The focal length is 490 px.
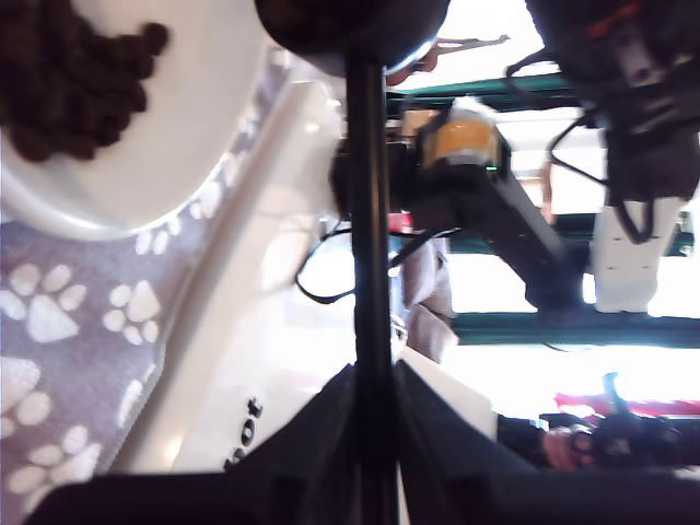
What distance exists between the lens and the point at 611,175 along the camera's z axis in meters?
0.347

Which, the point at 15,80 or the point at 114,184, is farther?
the point at 114,184

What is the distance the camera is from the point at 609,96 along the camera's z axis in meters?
0.282

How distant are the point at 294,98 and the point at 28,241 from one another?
248 millimetres

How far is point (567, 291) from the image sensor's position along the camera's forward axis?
0.512 meters

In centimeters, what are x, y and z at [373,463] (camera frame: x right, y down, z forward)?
(0.3, 4.2, 10.8)

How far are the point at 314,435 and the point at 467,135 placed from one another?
1.085 ft

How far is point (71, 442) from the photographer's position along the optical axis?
178 millimetres

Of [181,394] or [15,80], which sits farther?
[181,394]

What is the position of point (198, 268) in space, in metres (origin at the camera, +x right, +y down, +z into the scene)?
(-0.083, 0.000, 0.258)

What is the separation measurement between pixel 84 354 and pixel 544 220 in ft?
1.269

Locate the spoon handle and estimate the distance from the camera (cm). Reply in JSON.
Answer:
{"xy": [369, 219], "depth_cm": 11.3}

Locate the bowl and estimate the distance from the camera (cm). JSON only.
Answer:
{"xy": [198, 131], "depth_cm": 16.7}

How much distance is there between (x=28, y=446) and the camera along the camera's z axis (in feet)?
0.530

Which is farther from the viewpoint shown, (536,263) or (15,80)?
(536,263)

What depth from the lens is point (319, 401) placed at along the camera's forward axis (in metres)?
0.106

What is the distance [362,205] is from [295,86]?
0.290 m

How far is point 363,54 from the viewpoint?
0.113 metres

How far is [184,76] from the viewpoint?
163 mm
